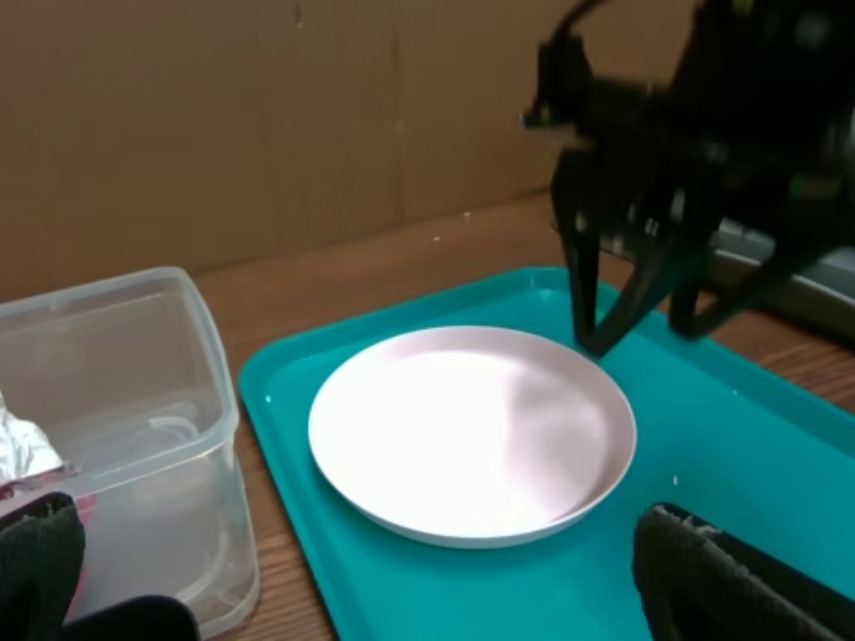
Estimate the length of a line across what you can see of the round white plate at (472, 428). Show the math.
True span ≈ 18.1 cm
Opposite edges: (310, 437), (635, 437)
Span in the image = 635 - 310 = 325 px
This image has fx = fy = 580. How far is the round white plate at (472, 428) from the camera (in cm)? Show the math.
Distance from the camera = focal length * true span / span in the image = 580 * 18.1 / 325 = 32.3 cm
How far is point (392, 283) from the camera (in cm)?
54.6
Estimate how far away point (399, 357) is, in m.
0.41
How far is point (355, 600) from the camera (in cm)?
26.5
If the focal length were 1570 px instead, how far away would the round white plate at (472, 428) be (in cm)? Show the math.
Distance from the camera = focal length * true span / span in the image = 1570 * 18.1 / 325 = 87.4 cm
